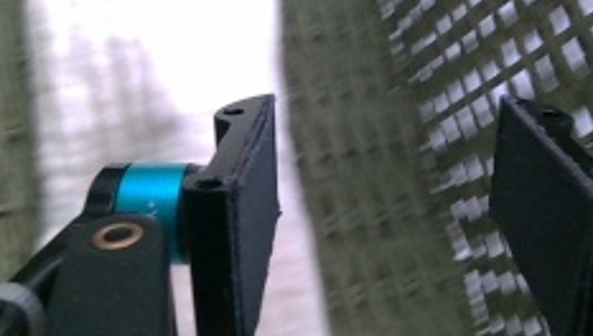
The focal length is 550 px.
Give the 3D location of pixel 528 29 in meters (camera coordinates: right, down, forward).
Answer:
(0.067, -0.040, 0.152)

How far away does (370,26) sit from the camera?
22.2 cm

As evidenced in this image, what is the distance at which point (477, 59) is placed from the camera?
0.175 meters

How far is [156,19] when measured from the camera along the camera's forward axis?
0.585ft

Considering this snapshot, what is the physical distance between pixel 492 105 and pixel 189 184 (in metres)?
0.127

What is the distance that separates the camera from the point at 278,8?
0.695 feet

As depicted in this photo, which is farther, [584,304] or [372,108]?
[372,108]

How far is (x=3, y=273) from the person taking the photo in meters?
0.164

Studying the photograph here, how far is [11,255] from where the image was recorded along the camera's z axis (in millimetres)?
165

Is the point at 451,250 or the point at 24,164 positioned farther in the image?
the point at 451,250

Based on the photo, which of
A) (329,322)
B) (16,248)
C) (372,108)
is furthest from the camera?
(372,108)

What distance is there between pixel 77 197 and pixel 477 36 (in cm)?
13.5

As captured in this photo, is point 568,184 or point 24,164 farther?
point 24,164

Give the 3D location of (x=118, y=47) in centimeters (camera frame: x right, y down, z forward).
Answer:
(-5.6, -3.9, 17.6)

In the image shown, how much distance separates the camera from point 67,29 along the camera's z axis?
0.575ft

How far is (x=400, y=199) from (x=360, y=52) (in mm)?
61

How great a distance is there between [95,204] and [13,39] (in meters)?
0.129

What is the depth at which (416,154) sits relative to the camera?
212 millimetres

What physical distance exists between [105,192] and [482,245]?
0.147m

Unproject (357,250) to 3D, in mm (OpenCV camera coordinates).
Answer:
(22, 29, 196)

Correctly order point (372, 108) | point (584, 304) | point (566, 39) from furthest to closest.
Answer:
point (372, 108)
point (566, 39)
point (584, 304)

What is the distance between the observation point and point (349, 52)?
21.6 centimetres
